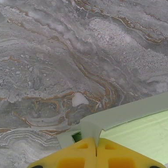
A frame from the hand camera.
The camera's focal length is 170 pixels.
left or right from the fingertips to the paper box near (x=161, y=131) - Right
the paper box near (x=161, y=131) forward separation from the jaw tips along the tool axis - 1.3 inches
